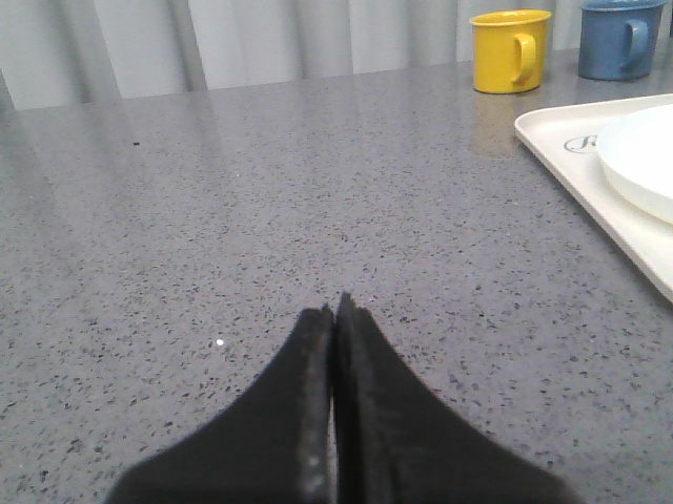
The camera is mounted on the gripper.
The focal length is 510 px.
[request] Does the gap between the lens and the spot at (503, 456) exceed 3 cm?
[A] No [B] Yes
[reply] [B]
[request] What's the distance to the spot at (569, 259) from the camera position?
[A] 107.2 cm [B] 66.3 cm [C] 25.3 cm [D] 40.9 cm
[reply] [C]
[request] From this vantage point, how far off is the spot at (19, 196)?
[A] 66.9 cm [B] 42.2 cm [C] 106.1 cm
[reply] [B]
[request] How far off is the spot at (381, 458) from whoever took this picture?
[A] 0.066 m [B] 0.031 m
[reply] [A]
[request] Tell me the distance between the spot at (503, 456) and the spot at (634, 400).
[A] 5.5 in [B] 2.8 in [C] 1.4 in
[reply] [A]
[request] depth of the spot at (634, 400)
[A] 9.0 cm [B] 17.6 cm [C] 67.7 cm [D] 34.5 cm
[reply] [B]
